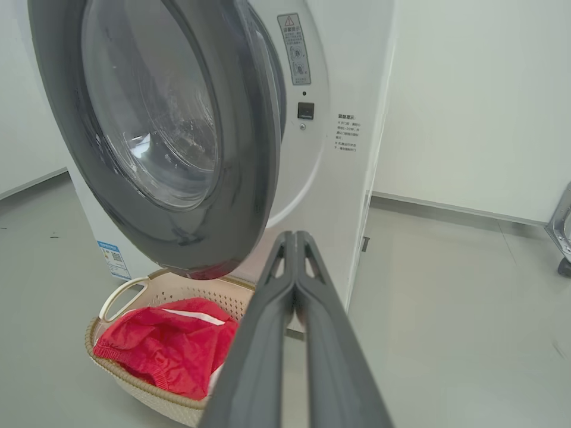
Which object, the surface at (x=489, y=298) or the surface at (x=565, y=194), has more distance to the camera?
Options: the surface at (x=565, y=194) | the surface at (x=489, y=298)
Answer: the surface at (x=565, y=194)
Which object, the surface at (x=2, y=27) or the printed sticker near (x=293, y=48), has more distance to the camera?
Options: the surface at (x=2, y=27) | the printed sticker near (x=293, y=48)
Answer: the surface at (x=2, y=27)
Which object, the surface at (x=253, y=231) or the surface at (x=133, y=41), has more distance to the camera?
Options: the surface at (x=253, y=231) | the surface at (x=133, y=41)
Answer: the surface at (x=133, y=41)
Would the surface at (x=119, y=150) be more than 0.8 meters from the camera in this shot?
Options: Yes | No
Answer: No
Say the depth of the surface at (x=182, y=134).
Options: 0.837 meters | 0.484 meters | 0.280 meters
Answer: 0.484 meters
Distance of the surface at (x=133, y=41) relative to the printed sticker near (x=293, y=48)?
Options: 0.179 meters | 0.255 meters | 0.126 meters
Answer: 0.255 meters
